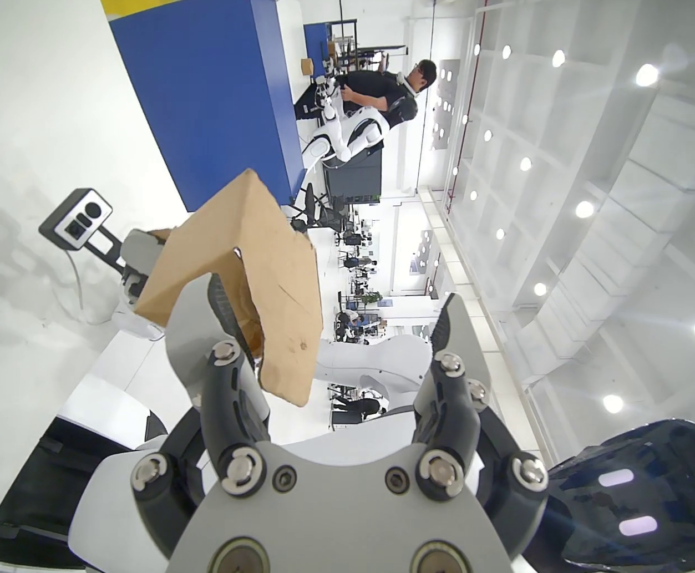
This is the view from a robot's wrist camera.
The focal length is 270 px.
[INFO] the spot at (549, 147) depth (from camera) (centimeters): 472.9
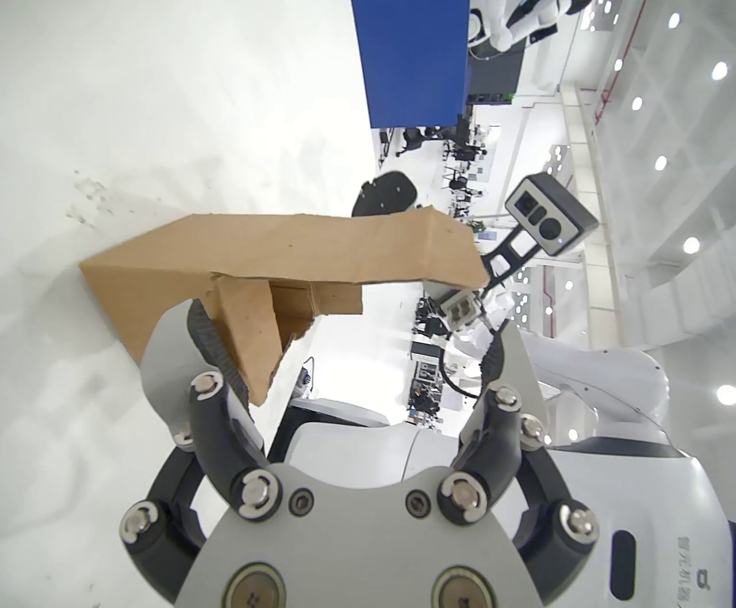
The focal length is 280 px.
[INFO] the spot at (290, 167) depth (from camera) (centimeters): 27.6
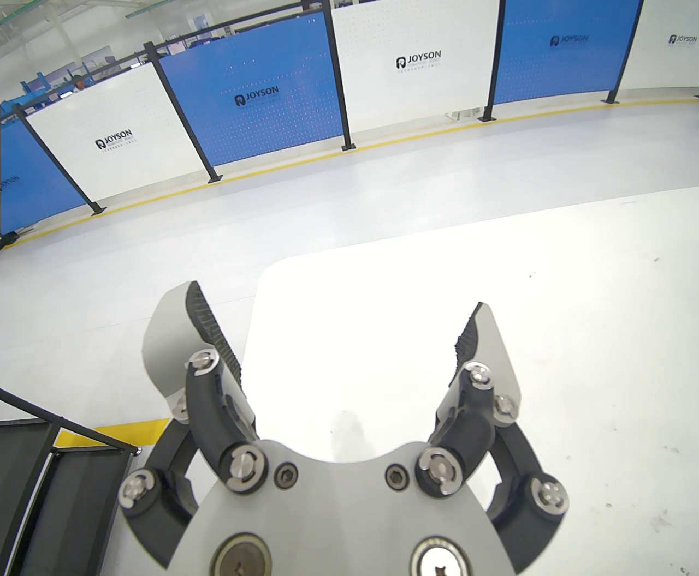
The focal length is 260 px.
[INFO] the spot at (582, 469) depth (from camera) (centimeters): 18.8
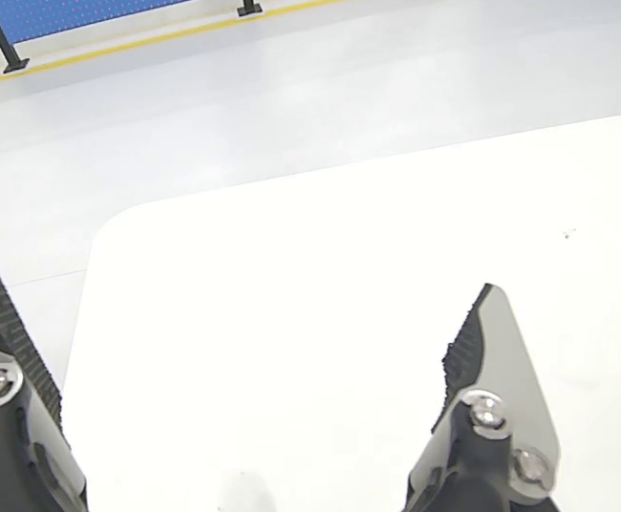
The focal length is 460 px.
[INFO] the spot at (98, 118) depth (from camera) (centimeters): 202.0
